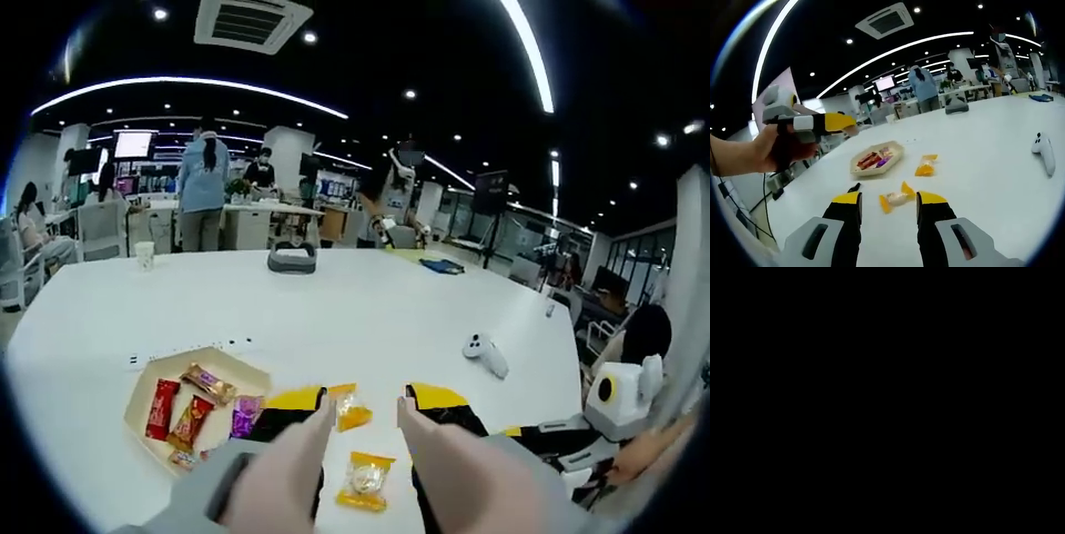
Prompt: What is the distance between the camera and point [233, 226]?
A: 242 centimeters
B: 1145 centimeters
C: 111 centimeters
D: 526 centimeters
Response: A

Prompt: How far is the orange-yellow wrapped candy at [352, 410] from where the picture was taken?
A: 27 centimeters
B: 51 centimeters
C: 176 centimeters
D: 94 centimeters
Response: A

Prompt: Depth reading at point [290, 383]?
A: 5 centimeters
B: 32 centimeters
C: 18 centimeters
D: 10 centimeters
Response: B

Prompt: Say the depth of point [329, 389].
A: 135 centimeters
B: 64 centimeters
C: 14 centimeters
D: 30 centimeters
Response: D

